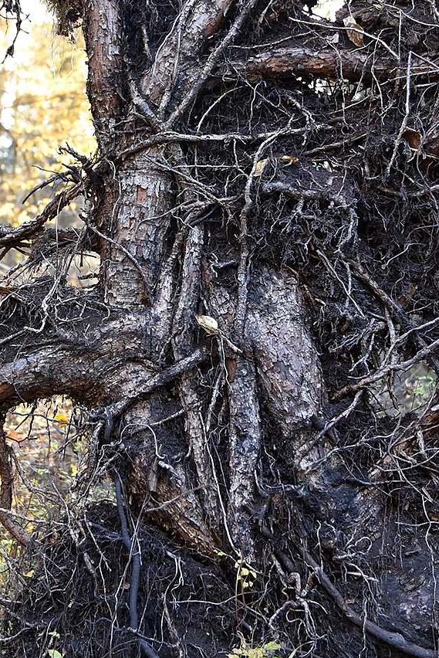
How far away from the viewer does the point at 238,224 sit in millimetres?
4014

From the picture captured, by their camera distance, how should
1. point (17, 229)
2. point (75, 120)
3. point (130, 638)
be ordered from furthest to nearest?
point (75, 120) → point (17, 229) → point (130, 638)

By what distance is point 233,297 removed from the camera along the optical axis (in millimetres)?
3949

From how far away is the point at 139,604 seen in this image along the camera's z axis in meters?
3.65

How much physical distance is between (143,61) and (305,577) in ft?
8.33

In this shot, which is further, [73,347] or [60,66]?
[60,66]

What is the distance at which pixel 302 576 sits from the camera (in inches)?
142

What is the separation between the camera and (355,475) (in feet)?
12.5

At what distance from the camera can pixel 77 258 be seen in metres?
4.33

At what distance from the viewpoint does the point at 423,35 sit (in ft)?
13.3

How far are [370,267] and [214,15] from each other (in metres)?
1.44

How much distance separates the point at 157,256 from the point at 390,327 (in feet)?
3.68

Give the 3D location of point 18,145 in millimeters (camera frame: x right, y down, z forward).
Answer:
(-2784, -2546, 11549)

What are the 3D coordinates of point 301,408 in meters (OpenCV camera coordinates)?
(0.35, 0.34, 3.83)

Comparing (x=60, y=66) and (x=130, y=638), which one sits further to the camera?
(x=60, y=66)

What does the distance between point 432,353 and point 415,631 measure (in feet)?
3.77

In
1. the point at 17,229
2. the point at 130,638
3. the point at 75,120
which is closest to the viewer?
the point at 130,638

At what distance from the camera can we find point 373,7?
13.4 ft

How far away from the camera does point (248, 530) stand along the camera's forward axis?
143 inches

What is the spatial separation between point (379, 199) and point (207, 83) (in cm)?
101

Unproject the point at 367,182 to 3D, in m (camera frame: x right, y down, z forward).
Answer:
(0.70, -0.70, 4.06)

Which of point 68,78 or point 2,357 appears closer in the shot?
point 2,357

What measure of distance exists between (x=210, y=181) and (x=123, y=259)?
1.84 ft
